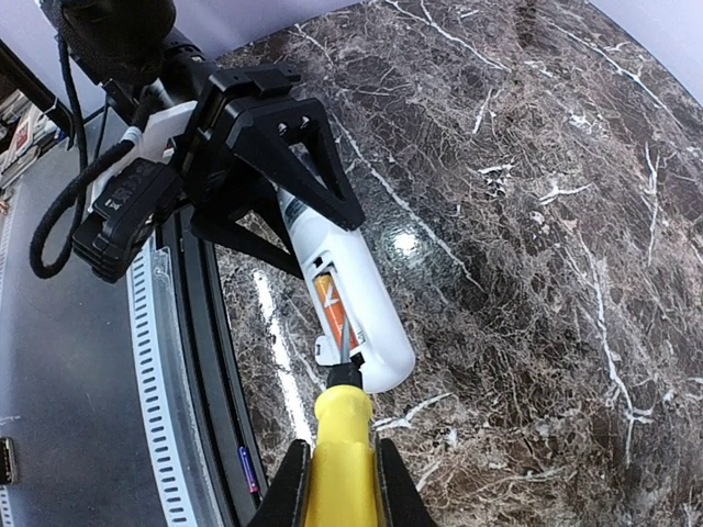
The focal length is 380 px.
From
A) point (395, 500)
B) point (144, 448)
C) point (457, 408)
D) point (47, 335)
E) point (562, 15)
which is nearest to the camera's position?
point (395, 500)

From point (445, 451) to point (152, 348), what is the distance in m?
0.316

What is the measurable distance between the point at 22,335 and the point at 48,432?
17.0 cm

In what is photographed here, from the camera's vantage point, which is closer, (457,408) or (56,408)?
(457,408)

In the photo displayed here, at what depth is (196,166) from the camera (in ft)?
0.617

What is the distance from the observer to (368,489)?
0.229 feet

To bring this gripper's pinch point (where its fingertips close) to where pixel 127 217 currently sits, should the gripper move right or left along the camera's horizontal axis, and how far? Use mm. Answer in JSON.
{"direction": "left", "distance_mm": 83}

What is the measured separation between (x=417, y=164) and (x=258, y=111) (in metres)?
0.262

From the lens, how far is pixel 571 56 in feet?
1.358

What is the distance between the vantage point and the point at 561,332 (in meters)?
0.295

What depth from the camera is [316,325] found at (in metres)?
0.347

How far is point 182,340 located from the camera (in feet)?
1.215

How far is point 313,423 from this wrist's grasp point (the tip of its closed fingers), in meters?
0.238

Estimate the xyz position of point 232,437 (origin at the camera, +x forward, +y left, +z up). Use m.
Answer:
(0.322, 0.103, -0.164)

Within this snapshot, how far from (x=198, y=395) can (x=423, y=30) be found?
1.875 feet

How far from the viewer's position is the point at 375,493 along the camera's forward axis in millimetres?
70

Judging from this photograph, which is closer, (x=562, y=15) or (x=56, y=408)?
(x=56, y=408)

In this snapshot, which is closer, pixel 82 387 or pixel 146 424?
pixel 146 424

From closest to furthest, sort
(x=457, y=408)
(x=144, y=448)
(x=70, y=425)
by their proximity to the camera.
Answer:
(x=457, y=408) < (x=144, y=448) < (x=70, y=425)

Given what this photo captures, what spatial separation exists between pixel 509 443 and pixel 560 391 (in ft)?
0.209

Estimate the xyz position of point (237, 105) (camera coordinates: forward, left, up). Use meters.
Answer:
(0.158, 0.047, 0.073)

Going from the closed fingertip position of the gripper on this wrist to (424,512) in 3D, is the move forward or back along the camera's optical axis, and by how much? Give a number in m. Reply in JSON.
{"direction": "back", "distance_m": 0.033}

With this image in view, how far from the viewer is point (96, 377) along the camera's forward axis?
1.229 feet

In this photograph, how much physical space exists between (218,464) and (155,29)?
0.356 m

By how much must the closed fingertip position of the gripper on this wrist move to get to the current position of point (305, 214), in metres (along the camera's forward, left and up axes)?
(0.113, 0.020, 0.080)

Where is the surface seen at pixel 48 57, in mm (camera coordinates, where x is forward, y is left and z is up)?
(459, 521, 369)

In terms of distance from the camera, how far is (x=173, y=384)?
0.352m
